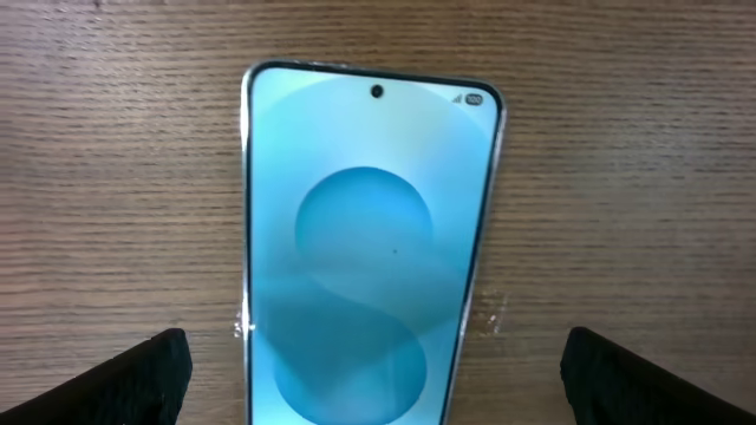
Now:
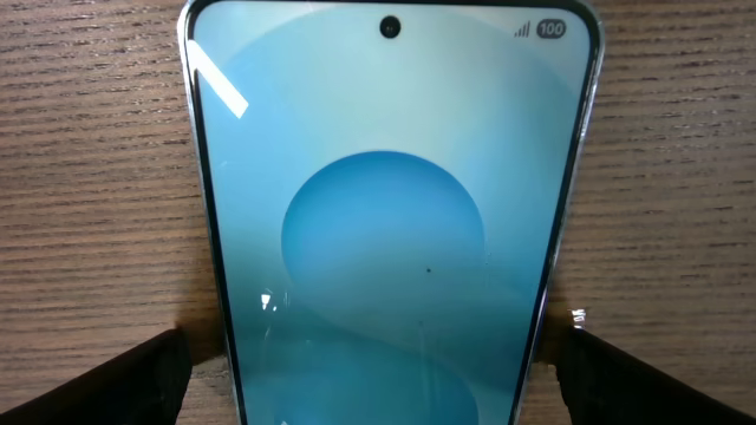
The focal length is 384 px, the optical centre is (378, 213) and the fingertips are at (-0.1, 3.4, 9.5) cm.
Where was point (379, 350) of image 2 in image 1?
[357, 313]
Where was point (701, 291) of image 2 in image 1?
[584, 279]
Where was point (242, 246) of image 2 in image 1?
[266, 228]
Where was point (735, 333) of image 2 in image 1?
[610, 313]
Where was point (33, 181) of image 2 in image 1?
[115, 174]
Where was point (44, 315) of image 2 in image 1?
[101, 278]
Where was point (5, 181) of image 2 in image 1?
[95, 173]
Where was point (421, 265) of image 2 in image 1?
[389, 247]
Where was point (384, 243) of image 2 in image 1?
[365, 231]
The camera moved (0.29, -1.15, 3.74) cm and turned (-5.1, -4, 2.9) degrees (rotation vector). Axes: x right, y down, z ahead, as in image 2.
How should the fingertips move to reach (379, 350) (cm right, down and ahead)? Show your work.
Match in image 1: (357, 313)
Lens distortion: small
Corrected for the turn = (357, 313) rotated by (5.1, 4, -2.9) degrees = (388, 277)
Shift in y = 277 - 350 = -73 px
Pixels from centre = 277 - 213 = 64 px
Depth = (focal length * move down - pixels from centre * move ahead) / shift = (384 * (-1.15) - 64 * 3.74) / (-73) = (-441.6 - 239.36) / (-73) = -680.96 / (-73) = 9.3 cm
Right of the camera = (x - centre x) * depth / focal length = (379 - 378) * 9.3 / 384 = 0.0 cm
Down from the camera = (y - centre y) * depth / focal length = (350 - 213) * 9.3 / 384 = 3.3 cm
Offset = (right, down, depth) - fingertips = (0.0, 3.3, 9.3) - (-0.1, 3.4, 9.5) = (0.1, -0.1, -0.2) cm
Between the fingers? yes
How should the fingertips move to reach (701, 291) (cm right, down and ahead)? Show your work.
Match in image 1: (584, 279)
Lens distortion: small
Corrected for the turn = (584, 279) rotated by (5.1, 4, -2.9) degrees = (620, 235)
Shift in x = 620 - 701 = -81 px
Pixels from centre = 620 - 378 = 242 px
Depth = (focal length * move right - pixels from centre * move ahead) / shift = (384 * 0.29 - 242 * 3.74) / (-81) = (111.36 - 905.08) / (-81) = -793.72 / (-81) = 9.8 cm
Right of the camera ≈ 8.4 cm
Down from the camera ≈ 2.0 cm
Offset = (right, down, depth) - fingertips = (8.4, 2.0, 9.8) - (-0.1, 3.4, 9.5) = (8.5, -1.4, 0.3) cm
Between the fingers? no
